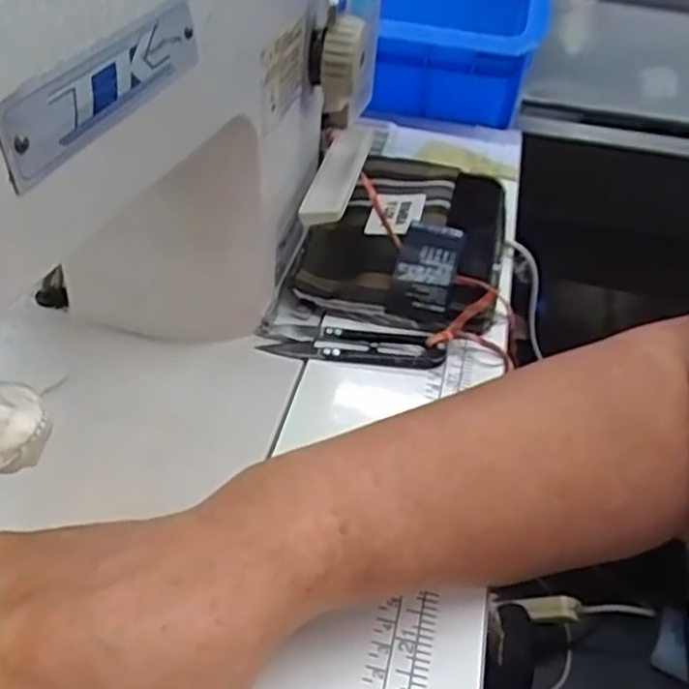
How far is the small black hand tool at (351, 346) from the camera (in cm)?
40.4
